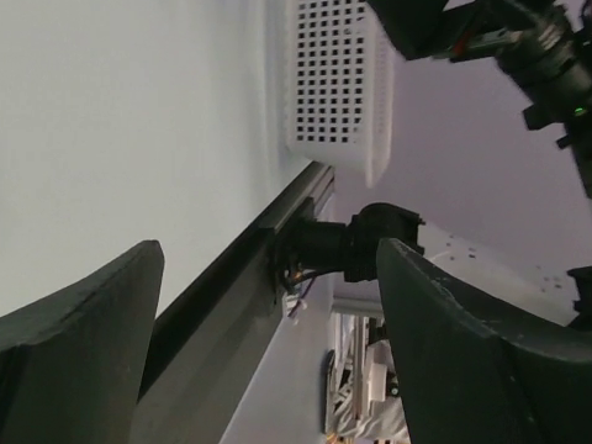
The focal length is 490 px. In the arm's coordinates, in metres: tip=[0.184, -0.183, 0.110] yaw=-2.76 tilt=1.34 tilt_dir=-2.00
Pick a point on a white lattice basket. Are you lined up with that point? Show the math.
White lattice basket: at (339, 56)
Where the gripper would land, going straight down: (1, 220)
Offset right in the picture: about 0.400 m
Offset up in the picture: about 0.099 m
Picture right, in the arm's axes = (cos(yaw), sin(yaw)) = (cos(-2.76), sin(-2.76)) = (-0.928, -0.372)
Picture up, in the arm's axes = (-sin(yaw), cos(yaw)) = (0.372, -0.928)
Move = offset right * picture right + offset up * picture up = 0.400 * (-0.928, -0.372) + 0.099 * (0.372, -0.928) = (-0.334, -0.241) m
New position = tip + move = (0.184, -0.183) + (-0.334, -0.241) = (-0.150, -0.424) m
Length of the move = sqrt((-0.334)^2 + (-0.241)^2) = 0.412 m
Lined up (within 0.02 m)? 0.412 >= 0.02, so no
